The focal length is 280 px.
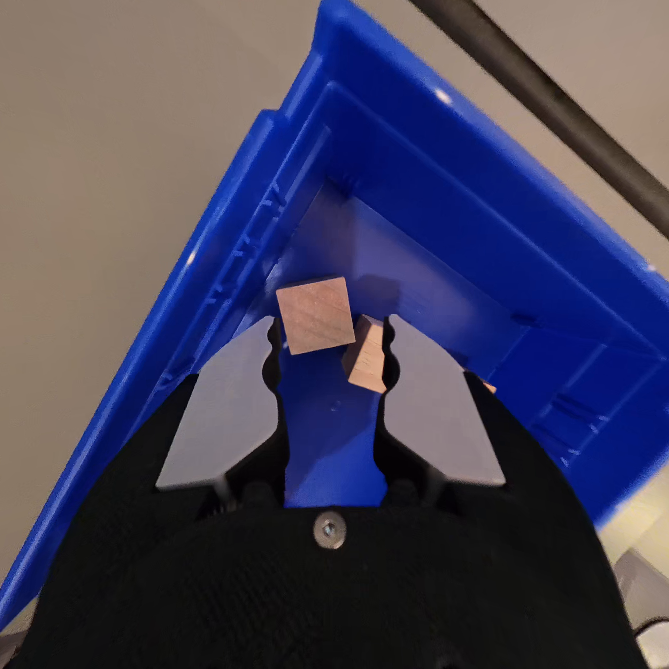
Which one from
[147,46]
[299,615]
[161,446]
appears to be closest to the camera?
[299,615]

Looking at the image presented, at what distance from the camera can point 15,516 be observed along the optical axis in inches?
8.63

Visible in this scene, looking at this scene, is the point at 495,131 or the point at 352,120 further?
the point at 352,120

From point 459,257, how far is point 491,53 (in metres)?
0.124

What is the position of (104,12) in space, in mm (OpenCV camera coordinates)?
(-124, -174, 151)

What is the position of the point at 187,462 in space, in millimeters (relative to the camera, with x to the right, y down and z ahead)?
(-34, 30, 65)

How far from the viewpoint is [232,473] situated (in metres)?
0.064

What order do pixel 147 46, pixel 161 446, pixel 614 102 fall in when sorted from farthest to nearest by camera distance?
pixel 614 102
pixel 147 46
pixel 161 446

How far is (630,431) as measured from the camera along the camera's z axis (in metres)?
0.137

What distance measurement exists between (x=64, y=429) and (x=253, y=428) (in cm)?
22.5

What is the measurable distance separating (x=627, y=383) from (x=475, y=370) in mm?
84

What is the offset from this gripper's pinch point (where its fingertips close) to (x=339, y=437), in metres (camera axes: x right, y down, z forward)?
(0.005, 0.088, 0.078)

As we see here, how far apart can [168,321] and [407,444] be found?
8.8 cm

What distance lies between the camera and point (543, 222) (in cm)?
10.7

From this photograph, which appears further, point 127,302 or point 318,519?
point 127,302

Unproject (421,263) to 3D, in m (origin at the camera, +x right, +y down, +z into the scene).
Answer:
(0.060, -0.050, 0.195)

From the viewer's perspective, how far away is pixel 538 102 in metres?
0.179

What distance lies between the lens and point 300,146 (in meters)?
0.111

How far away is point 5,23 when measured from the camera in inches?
5.87

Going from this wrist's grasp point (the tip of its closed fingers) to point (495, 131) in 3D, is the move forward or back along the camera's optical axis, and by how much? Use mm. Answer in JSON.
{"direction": "back", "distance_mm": 58}

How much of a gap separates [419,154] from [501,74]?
130 mm

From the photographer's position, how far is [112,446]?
11.9 cm

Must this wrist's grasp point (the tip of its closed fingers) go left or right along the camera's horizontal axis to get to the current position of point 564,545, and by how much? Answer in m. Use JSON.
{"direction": "right", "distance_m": 0.044}

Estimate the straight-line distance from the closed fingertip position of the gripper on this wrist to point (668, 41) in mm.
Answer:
278

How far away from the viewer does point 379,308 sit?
7.90 inches

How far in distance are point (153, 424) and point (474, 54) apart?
0.832ft

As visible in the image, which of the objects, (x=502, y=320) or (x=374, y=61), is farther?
(x=502, y=320)
